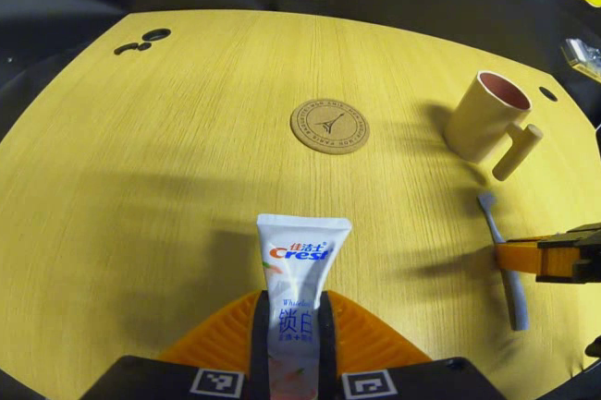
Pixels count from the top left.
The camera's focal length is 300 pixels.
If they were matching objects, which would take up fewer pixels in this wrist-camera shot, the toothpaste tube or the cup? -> The cup.
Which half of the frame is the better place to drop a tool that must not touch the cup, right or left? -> Left.
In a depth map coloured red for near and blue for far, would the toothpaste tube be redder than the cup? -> Yes.
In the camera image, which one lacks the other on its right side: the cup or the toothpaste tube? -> The cup.
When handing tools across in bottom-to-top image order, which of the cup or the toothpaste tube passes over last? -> The cup.
